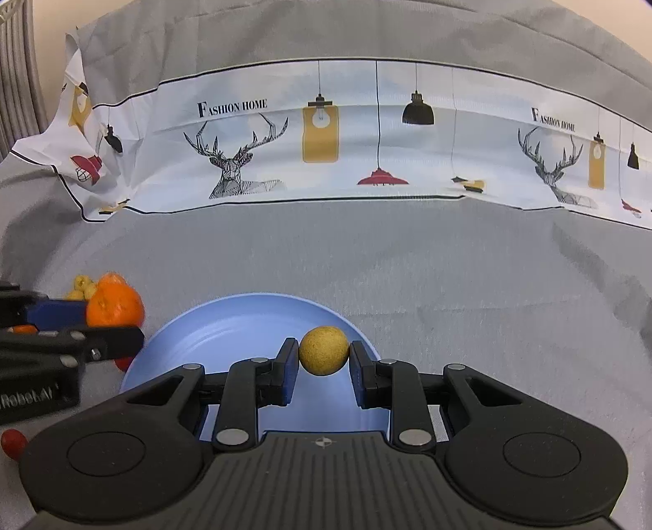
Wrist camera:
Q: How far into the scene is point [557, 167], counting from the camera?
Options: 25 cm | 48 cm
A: 48 cm
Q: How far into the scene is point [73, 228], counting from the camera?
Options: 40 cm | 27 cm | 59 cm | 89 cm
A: 40 cm
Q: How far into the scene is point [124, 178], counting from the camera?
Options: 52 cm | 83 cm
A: 52 cm
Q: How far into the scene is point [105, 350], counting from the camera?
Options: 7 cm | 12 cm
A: 12 cm
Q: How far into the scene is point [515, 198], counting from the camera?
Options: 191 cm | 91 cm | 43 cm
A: 43 cm
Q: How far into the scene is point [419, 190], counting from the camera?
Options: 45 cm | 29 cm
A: 45 cm
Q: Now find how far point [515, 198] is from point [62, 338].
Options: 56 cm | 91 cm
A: 56 cm
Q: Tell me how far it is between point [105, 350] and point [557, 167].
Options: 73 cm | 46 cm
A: 73 cm
